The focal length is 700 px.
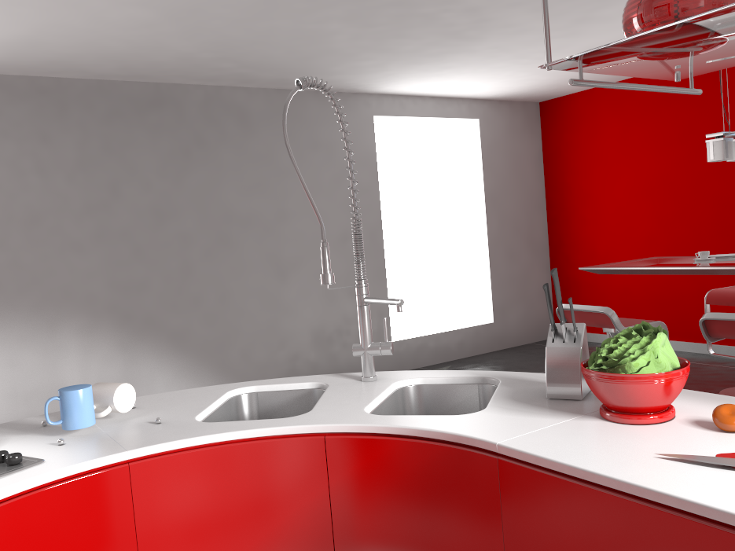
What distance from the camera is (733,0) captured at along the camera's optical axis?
122cm

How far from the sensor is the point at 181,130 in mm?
5429

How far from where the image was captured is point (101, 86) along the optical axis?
5.10 m

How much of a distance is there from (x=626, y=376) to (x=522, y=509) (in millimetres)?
347

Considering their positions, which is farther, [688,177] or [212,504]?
[688,177]

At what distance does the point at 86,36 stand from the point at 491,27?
2496mm

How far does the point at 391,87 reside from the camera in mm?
6185

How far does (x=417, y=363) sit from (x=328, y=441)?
505cm

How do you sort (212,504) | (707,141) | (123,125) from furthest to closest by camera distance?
(123,125) → (707,141) → (212,504)

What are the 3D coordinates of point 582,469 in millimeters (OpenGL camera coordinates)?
(386, -349, -1247)

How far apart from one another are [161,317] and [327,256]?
143 inches

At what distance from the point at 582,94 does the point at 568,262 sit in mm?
1755

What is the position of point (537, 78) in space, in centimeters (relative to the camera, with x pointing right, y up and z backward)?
(154, 178, -627)

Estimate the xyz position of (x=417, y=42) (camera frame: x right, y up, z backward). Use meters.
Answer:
(0.34, 1.59, -4.74)

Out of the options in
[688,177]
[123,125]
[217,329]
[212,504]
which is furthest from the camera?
[688,177]

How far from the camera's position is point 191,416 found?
1886 millimetres

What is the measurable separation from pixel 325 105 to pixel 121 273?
227 cm

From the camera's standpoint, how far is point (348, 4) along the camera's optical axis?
386 cm

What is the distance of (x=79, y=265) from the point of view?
16.5 ft

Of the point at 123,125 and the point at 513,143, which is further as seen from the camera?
the point at 513,143

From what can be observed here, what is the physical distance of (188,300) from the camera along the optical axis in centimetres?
547

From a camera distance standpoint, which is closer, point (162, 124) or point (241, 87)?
point (162, 124)

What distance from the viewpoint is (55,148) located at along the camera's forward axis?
4939mm
